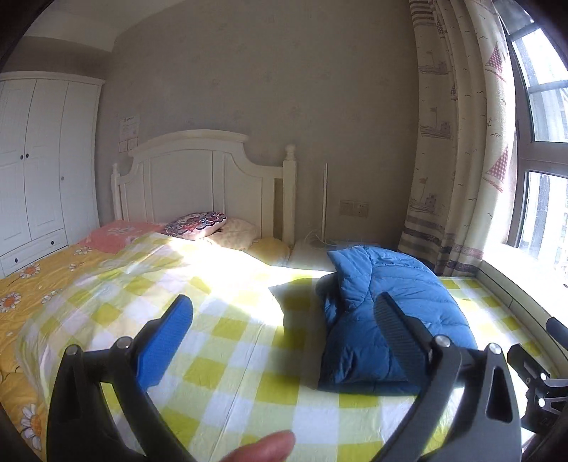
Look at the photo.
Camera distance of the white headboard @ (199, 178)? about 129.6 cm
I'm wondering how far the white headboard @ (199, 178) is from the jacket @ (420, 292). about 132.8 cm
between the jacket @ (420, 292) and the spot at pixel (260, 187) which is further from camera the spot at pixel (260, 187)
what depth is the spot at pixel (437, 319) at about 24.7 cm
The spot at pixel (314, 260) vs the spot at pixel (184, 168): is the first one nearer the camera? yes
how far between the spot at pixel (250, 300) and the spot at pixel (269, 253) about 63.3 cm
Pick the nearer of the spot at pixel (269, 253) and the spot at pixel (250, 300). the spot at pixel (250, 300)
What's the straight distance from the spot at pixel (176, 230) over to the spot at pixel (437, 319)? about 109.8 cm
